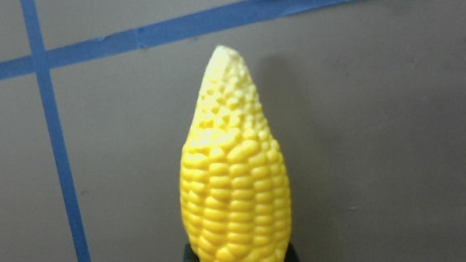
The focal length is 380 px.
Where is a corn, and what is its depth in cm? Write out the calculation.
Location: (234, 187)
Edges: (180, 188), (288, 183)
Apparent span = √((288 - 180)² + (188 - 183)²) = 108 px
True span ≈ 3.8 cm
Depth = focal length · true span / apparent span = 380 · 3.8 / 108 = 13.4 cm
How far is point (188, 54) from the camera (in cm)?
17.6
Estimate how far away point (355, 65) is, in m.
0.15
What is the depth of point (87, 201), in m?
0.21
